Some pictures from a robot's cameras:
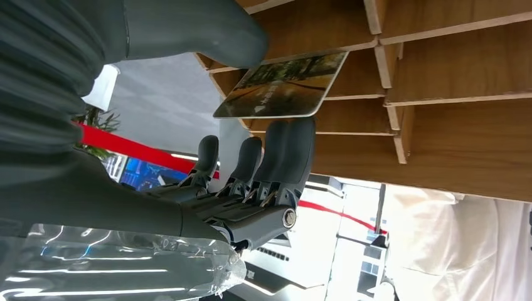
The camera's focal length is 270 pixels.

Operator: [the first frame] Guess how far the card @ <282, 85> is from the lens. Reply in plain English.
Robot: That's 126 mm.
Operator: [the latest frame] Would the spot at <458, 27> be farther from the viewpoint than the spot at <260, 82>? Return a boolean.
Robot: False
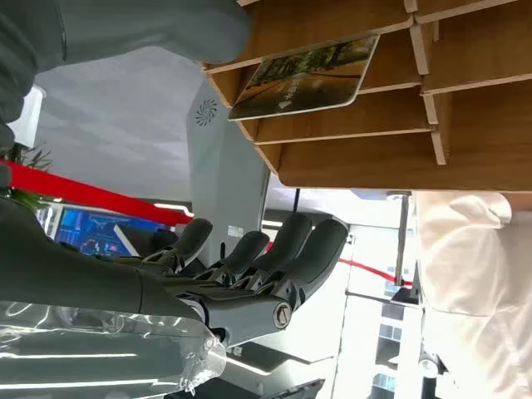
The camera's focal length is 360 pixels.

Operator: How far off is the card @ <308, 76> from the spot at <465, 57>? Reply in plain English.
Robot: Roughly 64 mm.
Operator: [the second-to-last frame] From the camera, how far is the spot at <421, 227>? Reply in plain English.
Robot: I'd say 453 mm.
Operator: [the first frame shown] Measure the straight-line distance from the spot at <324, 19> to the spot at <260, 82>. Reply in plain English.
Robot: I'd say 43 mm.
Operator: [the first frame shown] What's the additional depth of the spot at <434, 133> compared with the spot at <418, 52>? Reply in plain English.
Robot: That's about 37 mm.
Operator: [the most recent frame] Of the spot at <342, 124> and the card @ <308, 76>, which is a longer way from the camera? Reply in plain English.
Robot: The spot at <342, 124>, it's more distant.
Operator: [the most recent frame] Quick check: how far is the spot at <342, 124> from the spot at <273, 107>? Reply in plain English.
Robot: Around 65 mm, point to point.
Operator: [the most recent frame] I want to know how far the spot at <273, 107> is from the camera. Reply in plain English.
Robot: It's roughly 147 mm from the lens.
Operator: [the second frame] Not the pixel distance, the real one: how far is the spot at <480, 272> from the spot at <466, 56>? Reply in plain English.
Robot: roughly 417 mm
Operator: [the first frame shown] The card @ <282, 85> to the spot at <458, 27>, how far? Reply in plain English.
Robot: Close to 69 mm.
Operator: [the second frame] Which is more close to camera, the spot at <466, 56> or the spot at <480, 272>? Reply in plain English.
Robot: The spot at <466, 56> is closer.
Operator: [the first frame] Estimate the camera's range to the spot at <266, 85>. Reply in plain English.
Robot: The spot at <266, 85> sits about 134 mm away.
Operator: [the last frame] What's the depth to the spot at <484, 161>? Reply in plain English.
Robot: 185 mm or so.
